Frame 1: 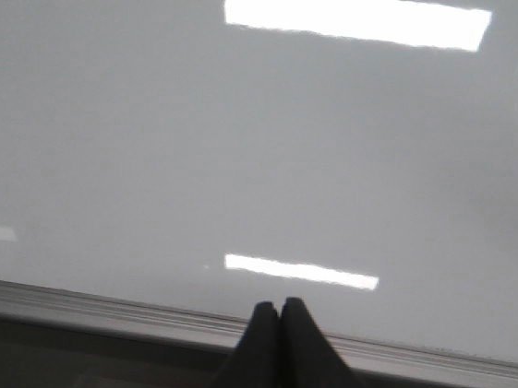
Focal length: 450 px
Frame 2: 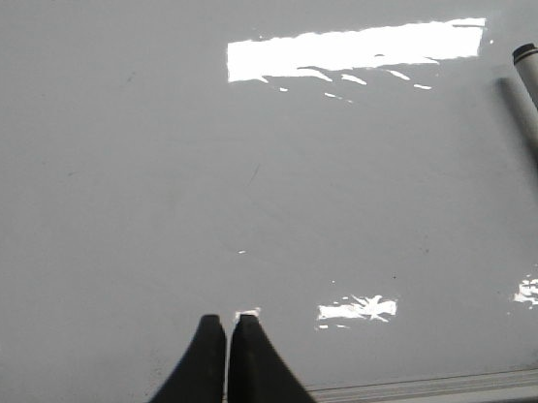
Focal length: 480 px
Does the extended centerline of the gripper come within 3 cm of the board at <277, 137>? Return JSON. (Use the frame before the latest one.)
{"value": true}
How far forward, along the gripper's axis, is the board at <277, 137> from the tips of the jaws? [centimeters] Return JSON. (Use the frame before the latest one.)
{"value_cm": 17.8}
